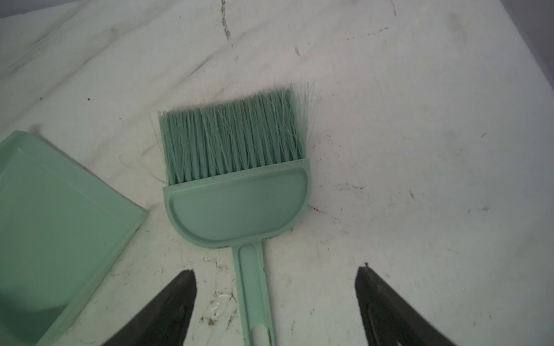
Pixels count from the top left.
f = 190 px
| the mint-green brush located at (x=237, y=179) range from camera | 163 mm |
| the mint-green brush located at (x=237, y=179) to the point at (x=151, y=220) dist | 78 mm |
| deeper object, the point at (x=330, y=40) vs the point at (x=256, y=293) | the point at (x=330, y=40) |
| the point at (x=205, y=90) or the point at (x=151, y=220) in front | the point at (x=151, y=220) |
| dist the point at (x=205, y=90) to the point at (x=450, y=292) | 252 mm |
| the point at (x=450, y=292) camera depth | 141 mm |
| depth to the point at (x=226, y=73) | 190 mm |
